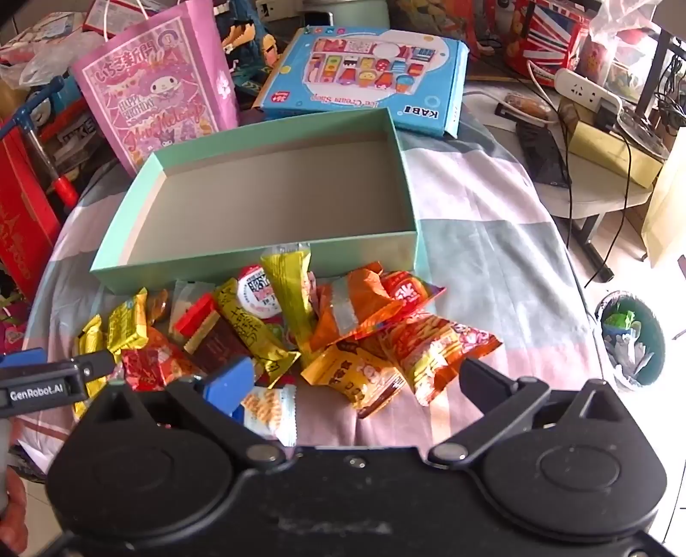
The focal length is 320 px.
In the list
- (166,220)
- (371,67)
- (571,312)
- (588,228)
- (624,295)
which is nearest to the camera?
(571,312)

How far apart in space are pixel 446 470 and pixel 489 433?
0.016 m

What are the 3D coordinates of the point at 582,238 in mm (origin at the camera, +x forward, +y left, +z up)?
(873, -767, 152)

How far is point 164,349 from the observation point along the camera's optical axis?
0.270 metres

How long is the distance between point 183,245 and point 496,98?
60.9cm

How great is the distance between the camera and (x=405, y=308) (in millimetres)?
240

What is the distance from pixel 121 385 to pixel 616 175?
0.736 meters

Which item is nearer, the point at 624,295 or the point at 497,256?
the point at 497,256

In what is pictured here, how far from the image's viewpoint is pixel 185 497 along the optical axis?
0.039 metres

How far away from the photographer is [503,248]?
323mm

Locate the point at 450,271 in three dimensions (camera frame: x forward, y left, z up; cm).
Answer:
(31.1, -9.6, 1.2)

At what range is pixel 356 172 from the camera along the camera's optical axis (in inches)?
15.65

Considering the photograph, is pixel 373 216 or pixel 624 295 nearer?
pixel 373 216

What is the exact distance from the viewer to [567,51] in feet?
1.470

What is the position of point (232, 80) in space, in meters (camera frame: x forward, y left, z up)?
(0.482, 0.232, 0.384)

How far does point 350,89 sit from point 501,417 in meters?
0.518

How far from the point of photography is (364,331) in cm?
22.7

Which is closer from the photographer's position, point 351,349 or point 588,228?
point 351,349

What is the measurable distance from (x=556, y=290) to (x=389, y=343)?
20.4 centimetres

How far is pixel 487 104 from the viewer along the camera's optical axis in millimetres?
552

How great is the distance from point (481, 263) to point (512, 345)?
93 millimetres

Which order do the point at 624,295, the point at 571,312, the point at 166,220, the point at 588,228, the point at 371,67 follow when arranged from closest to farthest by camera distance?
the point at 571,312
the point at 166,220
the point at 371,67
the point at 624,295
the point at 588,228

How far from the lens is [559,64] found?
0.484 meters
